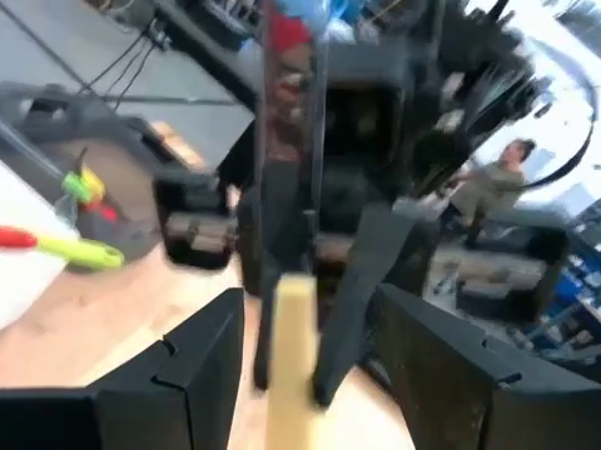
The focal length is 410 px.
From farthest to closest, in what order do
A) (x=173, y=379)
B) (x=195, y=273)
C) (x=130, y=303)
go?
(x=195, y=273) > (x=130, y=303) > (x=173, y=379)

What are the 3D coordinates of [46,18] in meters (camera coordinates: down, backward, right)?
(-1.565, -2.902, -1.912)

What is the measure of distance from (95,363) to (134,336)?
0.049 metres

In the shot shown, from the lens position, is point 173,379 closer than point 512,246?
Yes

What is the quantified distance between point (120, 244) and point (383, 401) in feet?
1.423

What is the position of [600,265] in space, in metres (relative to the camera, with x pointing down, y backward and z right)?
(0.417, -4.344, 3.043)

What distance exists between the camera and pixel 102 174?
0.493 meters

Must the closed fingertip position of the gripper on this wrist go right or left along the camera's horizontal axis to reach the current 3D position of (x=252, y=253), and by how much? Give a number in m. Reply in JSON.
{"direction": "left", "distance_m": 0.024}

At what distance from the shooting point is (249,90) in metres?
0.922

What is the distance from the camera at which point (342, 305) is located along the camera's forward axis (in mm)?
136

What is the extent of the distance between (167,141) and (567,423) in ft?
2.418

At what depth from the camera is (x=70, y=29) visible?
3.037 metres

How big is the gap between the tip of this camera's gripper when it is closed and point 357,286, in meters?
0.035

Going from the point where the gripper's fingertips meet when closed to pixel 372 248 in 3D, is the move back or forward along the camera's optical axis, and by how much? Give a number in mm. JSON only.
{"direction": "forward", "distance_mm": 44}

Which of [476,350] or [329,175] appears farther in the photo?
[329,175]

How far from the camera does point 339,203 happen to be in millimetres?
186

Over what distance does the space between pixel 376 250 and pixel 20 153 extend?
379 mm

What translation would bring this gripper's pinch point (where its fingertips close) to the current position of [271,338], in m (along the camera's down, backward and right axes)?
(0.015, -0.016, -0.011)

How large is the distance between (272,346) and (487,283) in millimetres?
118

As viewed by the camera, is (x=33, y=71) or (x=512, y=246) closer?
(x=512, y=246)

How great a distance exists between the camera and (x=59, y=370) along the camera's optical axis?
11.68 inches

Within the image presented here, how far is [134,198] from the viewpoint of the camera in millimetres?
494

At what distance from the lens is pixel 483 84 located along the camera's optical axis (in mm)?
222

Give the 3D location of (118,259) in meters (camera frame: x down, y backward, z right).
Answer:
(0.024, -0.277, -0.129)

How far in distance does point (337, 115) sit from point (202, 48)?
2.802ft

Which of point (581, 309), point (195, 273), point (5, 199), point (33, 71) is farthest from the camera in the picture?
point (581, 309)

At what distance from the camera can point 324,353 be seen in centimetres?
12.4
